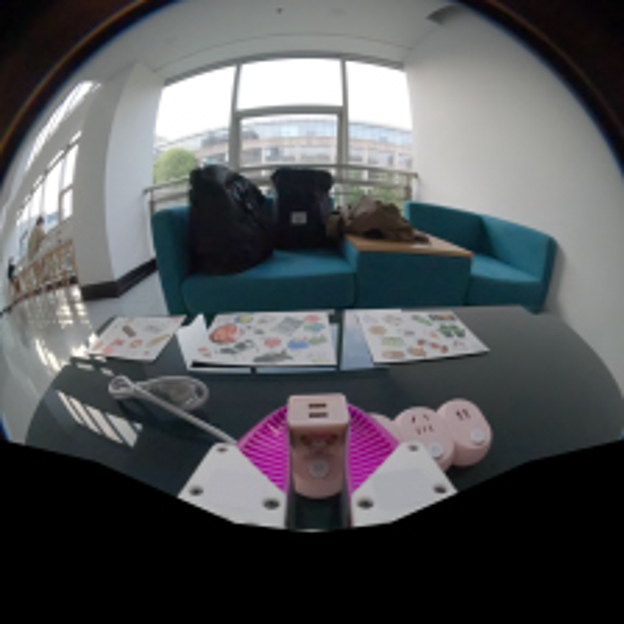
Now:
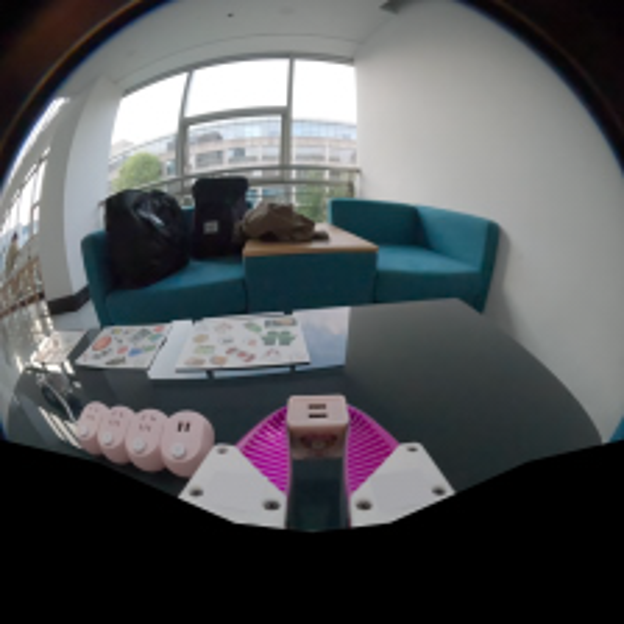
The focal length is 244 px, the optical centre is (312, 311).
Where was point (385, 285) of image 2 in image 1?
[475, 290]
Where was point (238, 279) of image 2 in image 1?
[346, 274]
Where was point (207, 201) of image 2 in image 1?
[293, 192]
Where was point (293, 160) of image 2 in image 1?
[350, 160]
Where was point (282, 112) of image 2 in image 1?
[338, 112]
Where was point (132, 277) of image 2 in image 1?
[219, 261]
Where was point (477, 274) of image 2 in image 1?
[539, 285]
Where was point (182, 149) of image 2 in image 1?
[236, 141]
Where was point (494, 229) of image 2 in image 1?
[553, 244]
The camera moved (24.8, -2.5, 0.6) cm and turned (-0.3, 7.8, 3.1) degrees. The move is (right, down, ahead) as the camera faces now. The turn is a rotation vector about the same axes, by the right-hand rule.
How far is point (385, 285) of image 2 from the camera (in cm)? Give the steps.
Same point in image 1: (475, 290)
Lens distortion: too large to triangulate
Depth ~ 86.9 cm
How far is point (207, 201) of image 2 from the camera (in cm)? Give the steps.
Same point in image 1: (293, 192)
Lens distortion: too large to triangulate
Depth ~ 103.7 cm
